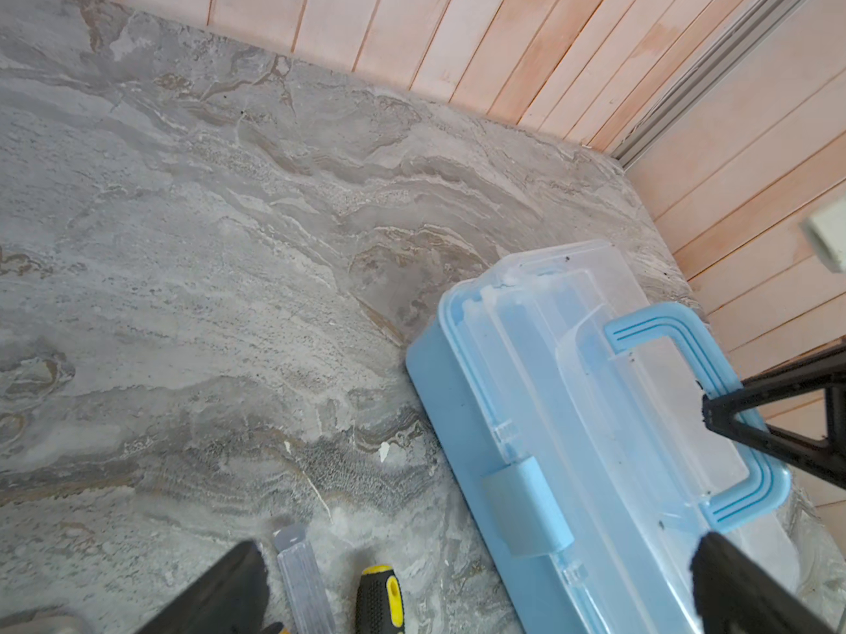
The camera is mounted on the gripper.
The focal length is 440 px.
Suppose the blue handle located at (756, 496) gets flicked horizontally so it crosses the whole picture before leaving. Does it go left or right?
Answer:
Left
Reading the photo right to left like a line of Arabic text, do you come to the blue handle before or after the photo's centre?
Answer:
Before
